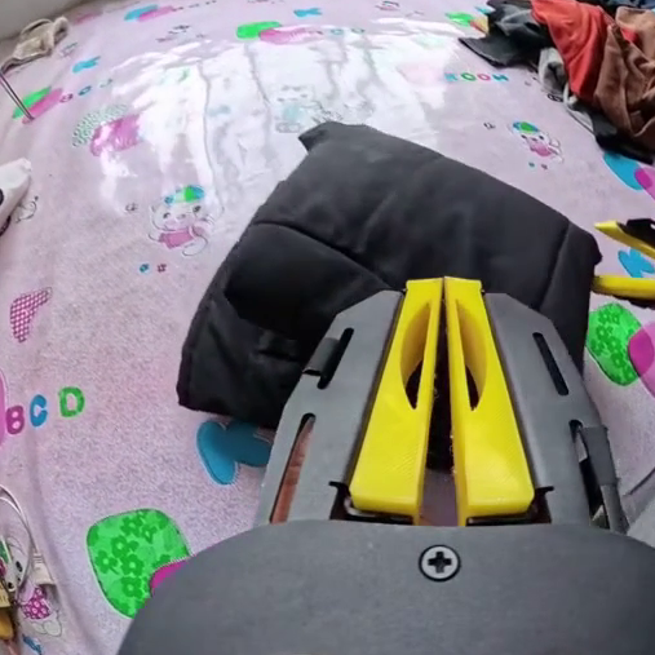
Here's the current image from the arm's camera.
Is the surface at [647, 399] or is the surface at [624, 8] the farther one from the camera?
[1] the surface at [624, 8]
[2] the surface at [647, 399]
1
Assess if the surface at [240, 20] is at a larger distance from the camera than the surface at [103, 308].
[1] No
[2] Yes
2
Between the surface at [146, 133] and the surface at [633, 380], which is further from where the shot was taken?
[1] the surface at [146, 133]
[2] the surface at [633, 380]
1
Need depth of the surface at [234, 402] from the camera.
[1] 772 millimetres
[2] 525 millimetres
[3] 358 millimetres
3
